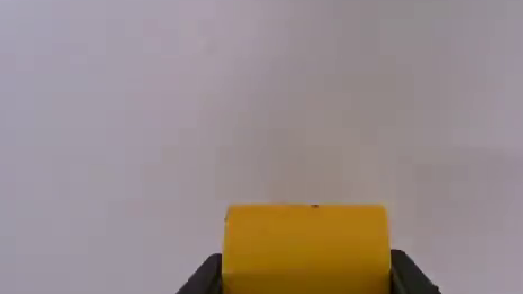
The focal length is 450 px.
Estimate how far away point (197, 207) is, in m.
0.15
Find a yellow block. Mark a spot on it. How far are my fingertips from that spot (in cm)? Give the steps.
Where the fingertips would meet: at (310, 277), depth ≈ 9.5 cm
Yellow block: at (307, 268), depth ≈ 8.3 cm
Ahead = object depth - fingertip depth = 8.3 - 9.5 = -1.2 cm
Right of the fingertips ≈ -0.1 cm
Down from the fingertips ≈ -0.6 cm
Straight-line distance = √(ahead² + right² + down²) = √((-1.2)² + (-0.1)² + (-0.6)²) = 1.3 cm
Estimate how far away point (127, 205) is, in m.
0.15
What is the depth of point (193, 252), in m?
0.15
